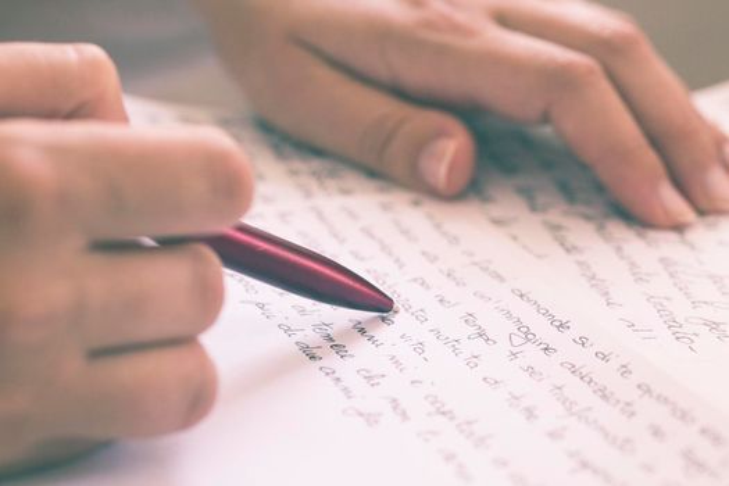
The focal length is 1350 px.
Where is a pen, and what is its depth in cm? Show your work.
Position in the image: (296, 270)
Edges: (202, 238), (392, 307)
Span in the image = √((392 − 202)² + (307 − 238)²) = 202 px
Real span ≈ 4.2 cm
Depth = focal length × real span ÷ span in the image = 1350 × 4.2 ÷ 202 = 28.1 cm
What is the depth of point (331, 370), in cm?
27.4
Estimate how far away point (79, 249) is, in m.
0.234
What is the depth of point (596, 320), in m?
0.293
